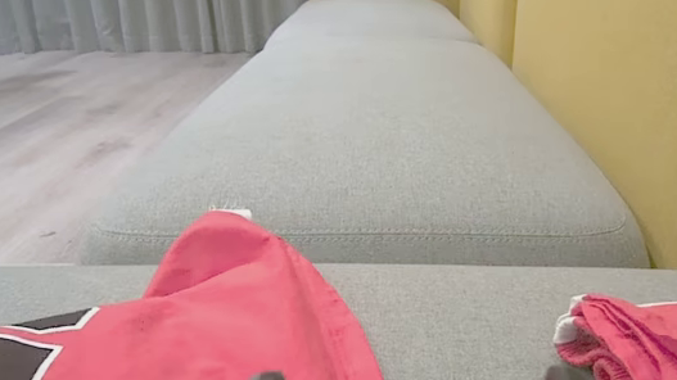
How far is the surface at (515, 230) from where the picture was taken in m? 0.58 m.
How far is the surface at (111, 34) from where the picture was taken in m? 3.86 m.
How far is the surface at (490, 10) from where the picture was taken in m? 1.75 m.
